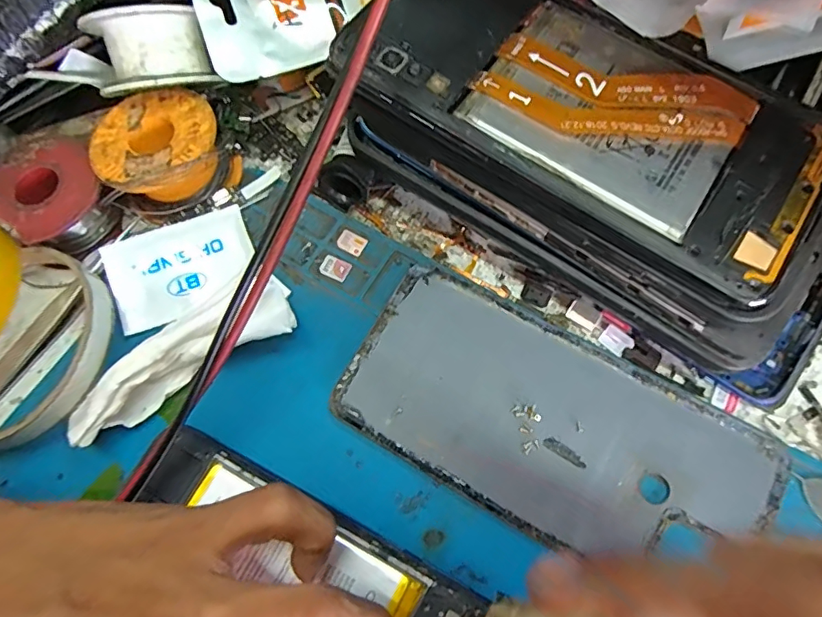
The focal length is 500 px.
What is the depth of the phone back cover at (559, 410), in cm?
18.8
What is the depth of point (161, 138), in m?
0.21
